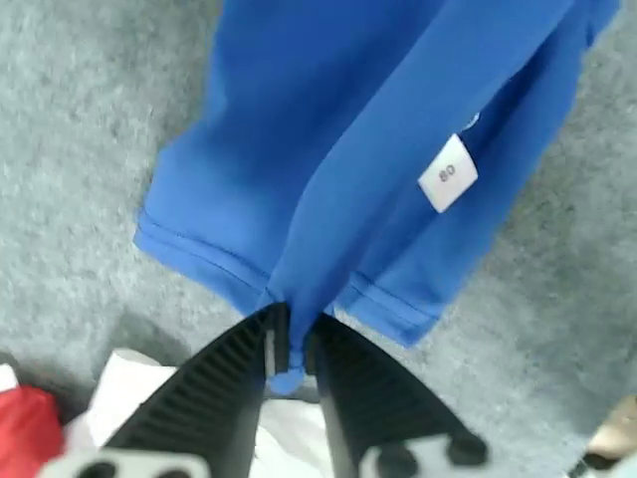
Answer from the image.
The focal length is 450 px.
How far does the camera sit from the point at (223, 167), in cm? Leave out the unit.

19.0

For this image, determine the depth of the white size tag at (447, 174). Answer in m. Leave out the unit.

0.181

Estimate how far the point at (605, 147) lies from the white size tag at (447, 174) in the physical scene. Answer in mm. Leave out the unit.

66

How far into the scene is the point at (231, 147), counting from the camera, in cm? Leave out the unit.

18.8

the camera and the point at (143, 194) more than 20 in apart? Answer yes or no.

no

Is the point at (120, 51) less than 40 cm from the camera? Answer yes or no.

yes

